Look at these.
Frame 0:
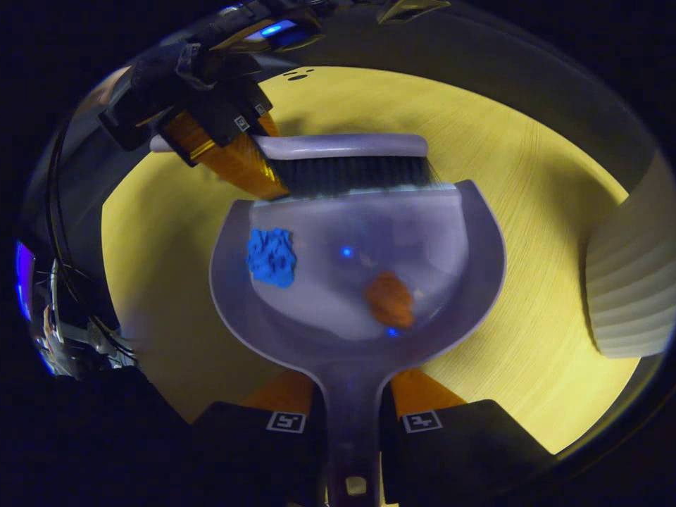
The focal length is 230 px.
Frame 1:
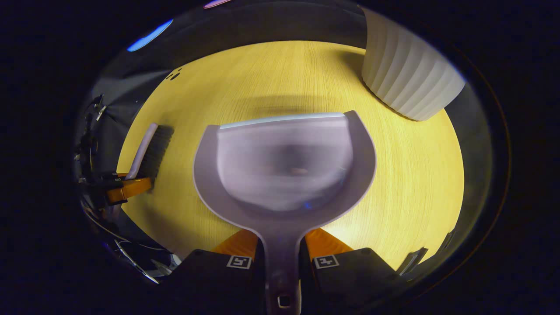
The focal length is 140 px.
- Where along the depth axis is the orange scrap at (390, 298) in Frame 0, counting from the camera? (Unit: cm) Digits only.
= 15.5
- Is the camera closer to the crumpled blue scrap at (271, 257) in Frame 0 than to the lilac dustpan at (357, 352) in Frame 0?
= No
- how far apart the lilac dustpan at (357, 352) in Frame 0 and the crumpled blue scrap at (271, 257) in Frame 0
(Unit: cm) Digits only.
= 10.5
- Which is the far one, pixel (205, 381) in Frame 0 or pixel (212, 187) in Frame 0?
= pixel (212, 187) in Frame 0
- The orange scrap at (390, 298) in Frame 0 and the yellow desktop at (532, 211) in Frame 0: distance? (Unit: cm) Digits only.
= 18.7
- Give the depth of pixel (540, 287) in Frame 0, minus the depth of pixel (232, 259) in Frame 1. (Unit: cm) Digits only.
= 7.4
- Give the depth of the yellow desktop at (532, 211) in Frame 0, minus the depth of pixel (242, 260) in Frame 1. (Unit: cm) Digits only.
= 10.3
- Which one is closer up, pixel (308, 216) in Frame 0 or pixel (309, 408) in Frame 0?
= pixel (309, 408) in Frame 0
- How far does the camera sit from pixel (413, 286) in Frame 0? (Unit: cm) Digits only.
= 15.8
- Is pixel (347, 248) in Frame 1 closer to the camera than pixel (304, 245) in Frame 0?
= Yes
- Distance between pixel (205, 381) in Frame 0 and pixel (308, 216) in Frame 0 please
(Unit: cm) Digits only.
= 21.4
